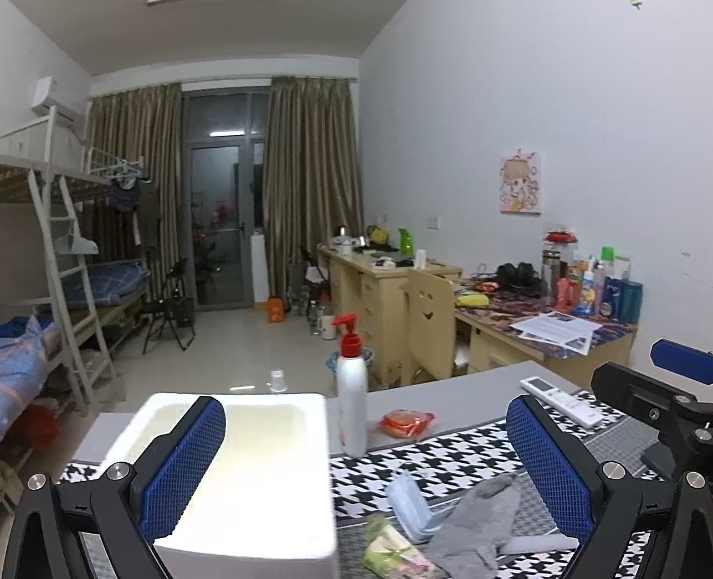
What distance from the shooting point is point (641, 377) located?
100 millimetres

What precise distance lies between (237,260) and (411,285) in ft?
9.179

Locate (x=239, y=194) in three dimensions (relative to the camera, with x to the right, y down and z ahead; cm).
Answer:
(-130.6, -106.3, 356.5)

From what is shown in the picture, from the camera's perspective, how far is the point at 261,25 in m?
2.550

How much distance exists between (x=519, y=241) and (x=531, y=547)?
4.963 feet

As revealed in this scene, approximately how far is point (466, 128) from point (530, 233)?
2.680 feet

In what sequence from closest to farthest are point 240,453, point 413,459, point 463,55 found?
1. point 240,453
2. point 413,459
3. point 463,55

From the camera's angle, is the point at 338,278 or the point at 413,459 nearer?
the point at 413,459

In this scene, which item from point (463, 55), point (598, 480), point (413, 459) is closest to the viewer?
point (598, 480)

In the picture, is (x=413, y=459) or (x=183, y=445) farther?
(x=413, y=459)

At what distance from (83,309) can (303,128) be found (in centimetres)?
286.3

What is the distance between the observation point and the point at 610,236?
101.4cm

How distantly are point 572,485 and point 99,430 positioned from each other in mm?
626

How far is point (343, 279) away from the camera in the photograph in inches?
103.86

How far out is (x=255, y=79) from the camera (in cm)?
325.3

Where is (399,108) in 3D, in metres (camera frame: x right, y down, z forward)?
(0.359, -1.570, 2.645)

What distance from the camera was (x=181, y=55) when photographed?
2.790 meters

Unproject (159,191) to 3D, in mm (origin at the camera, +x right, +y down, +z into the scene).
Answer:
(-2108, -1063, 3123)

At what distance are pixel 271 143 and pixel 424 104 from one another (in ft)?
6.063

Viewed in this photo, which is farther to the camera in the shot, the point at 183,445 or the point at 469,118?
the point at 469,118

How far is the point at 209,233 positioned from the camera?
3561 millimetres

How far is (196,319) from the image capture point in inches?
132.84

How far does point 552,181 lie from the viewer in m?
1.266
